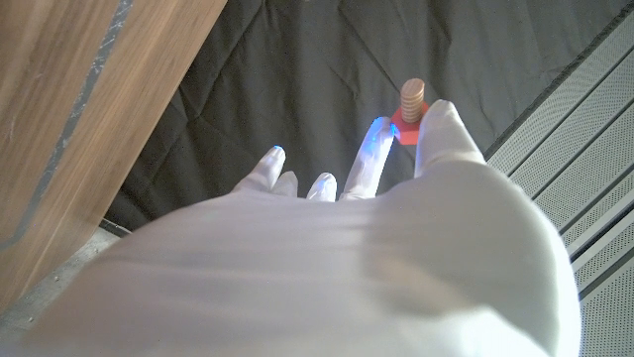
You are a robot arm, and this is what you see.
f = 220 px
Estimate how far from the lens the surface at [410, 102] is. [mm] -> about 122 mm
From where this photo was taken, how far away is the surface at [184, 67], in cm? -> about 46 cm
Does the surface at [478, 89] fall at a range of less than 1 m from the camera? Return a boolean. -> true
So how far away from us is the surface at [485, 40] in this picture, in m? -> about 0.60 m
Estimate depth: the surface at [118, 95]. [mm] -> about 315 mm
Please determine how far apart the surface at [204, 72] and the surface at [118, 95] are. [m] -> about 0.21 m
